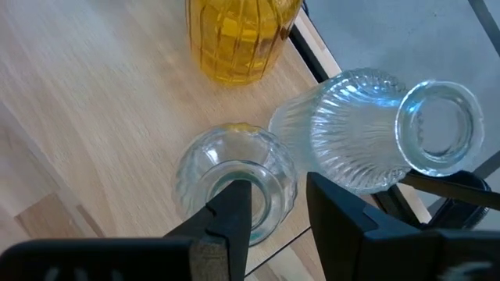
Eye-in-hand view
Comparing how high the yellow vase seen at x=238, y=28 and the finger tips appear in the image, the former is higher.
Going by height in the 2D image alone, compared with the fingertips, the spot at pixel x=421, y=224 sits lower.
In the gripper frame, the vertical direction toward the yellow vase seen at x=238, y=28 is up.
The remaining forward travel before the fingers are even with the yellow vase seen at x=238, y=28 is 2.5 cm.
